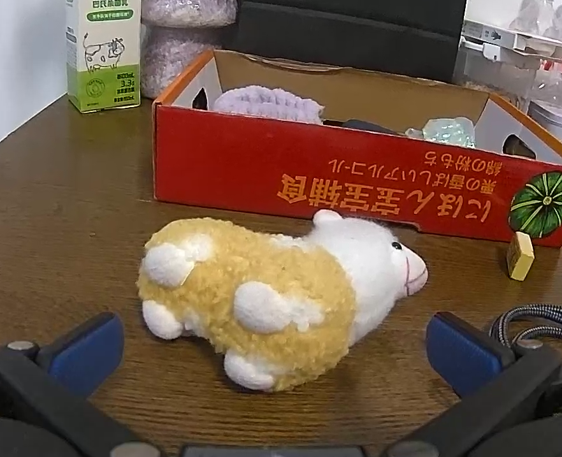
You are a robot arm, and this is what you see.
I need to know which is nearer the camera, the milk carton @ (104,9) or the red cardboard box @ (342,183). The red cardboard box is closer.
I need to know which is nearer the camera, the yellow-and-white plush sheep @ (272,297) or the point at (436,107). The yellow-and-white plush sheep @ (272,297) is closer.
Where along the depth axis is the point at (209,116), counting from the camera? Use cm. Its depth is about 29.3 cm.
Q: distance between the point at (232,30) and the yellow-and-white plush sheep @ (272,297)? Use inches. Straight line: 16.6 in.
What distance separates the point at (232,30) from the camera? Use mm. The depth is 507 mm.
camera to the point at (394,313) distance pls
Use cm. Looks like 25.7 cm.
